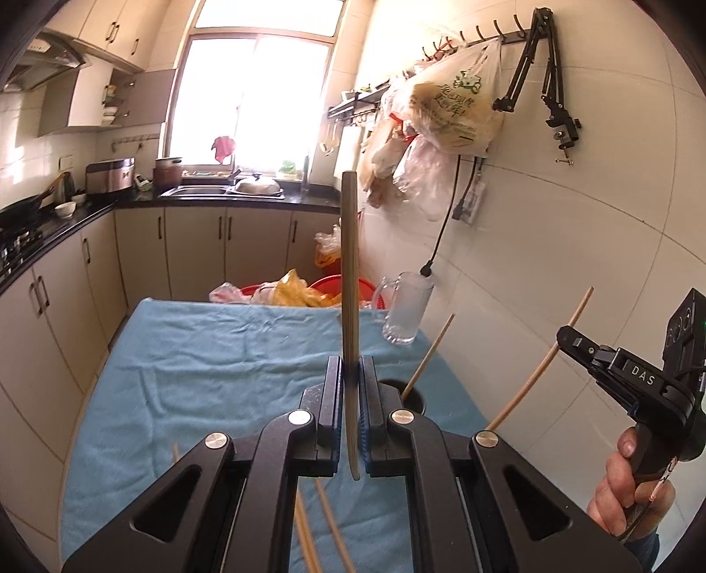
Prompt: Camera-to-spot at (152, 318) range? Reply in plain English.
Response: The estimated depth of the spot at (152, 318) from the camera is 48.0 centimetres.

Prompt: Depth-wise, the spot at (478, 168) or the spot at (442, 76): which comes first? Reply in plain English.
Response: Of the two, the spot at (478, 168) and the spot at (442, 76), the one nearest the camera is the spot at (442, 76).

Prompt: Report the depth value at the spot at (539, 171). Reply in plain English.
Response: The image puts the spot at (539, 171) at a depth of 43.4 centimetres.

